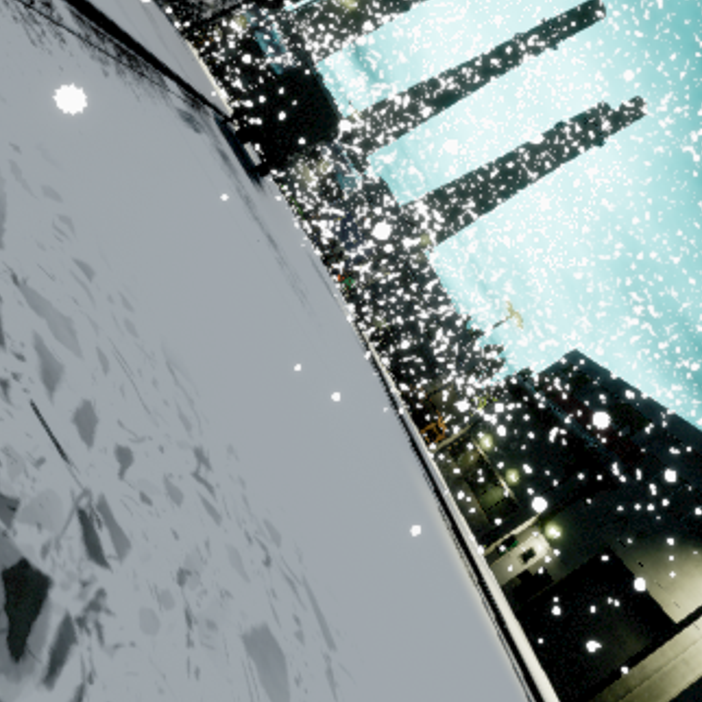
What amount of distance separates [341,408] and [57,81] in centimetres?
761

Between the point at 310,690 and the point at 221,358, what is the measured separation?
279cm

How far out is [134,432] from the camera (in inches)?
138

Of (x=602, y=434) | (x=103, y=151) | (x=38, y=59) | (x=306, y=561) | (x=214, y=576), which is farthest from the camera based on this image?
(x=602, y=434)

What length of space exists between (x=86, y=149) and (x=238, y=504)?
116 inches

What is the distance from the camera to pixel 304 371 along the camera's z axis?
10525 mm

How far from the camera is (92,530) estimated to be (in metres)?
2.71

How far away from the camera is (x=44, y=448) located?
270cm

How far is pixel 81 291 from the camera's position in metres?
3.83

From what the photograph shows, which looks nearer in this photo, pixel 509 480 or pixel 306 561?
pixel 306 561

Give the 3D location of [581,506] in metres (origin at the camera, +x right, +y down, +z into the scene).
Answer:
(10.20, 6.74, 30.53)

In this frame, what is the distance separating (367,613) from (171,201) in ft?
15.0

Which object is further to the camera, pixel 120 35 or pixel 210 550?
pixel 120 35

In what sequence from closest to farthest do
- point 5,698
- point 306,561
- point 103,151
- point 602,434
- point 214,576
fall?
point 5,698, point 214,576, point 306,561, point 103,151, point 602,434

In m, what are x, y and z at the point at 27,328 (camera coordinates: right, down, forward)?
(-1.24, -0.12, 3.06)

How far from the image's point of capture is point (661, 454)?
30.1 metres

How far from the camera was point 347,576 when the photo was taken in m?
5.99

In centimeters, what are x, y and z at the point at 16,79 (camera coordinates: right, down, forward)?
(-212, -179, 477)

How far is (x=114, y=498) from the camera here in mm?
3008

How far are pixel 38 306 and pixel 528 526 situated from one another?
30851 millimetres

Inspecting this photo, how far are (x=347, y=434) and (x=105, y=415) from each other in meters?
8.14

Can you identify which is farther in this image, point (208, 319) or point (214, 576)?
point (208, 319)

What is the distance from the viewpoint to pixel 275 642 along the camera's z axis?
3753mm
